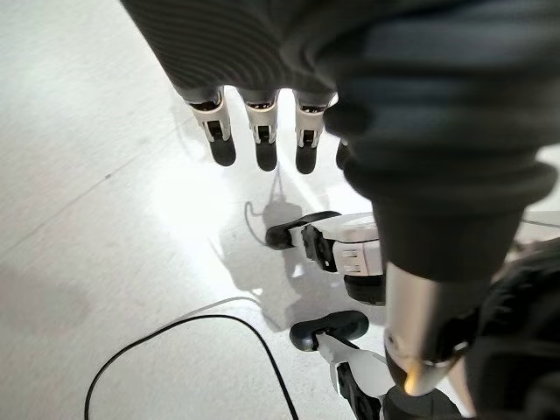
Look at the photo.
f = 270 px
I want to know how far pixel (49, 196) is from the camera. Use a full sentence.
The z-distance from the camera to pixel (49, 196) is 0.585 meters.
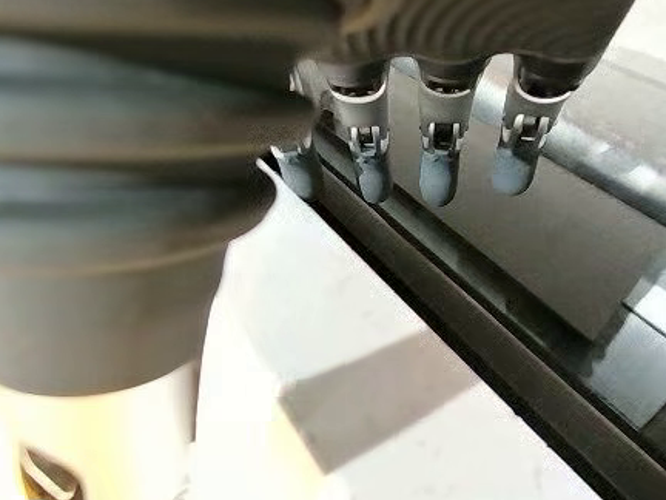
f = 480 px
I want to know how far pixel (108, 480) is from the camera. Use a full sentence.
The z-distance from the camera to pixel (108, 480) is 0.067 meters.
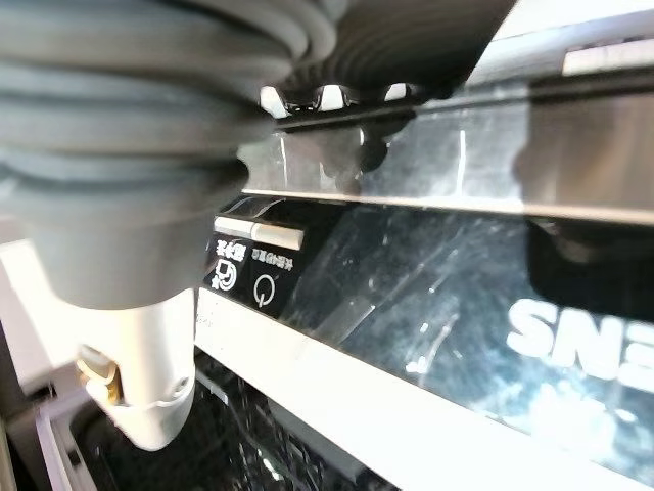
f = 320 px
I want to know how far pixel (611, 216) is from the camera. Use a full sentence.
The z-distance from the camera to pixel (611, 216) is 0.079 meters.
